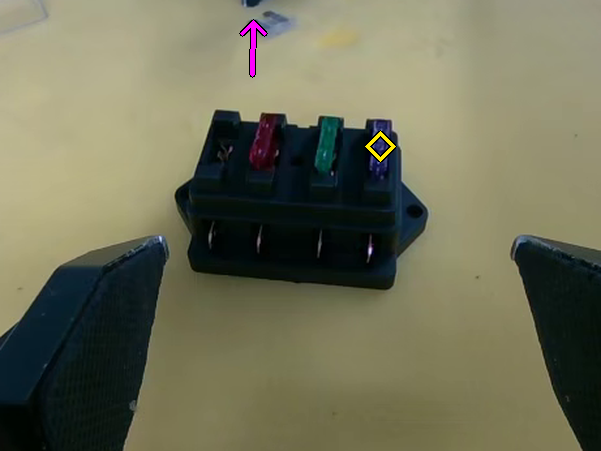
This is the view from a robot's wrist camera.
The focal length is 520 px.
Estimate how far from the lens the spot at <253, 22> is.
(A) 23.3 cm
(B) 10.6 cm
A
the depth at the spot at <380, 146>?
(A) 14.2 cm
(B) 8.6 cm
A
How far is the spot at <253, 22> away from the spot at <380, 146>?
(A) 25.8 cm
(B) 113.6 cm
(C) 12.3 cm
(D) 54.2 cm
C
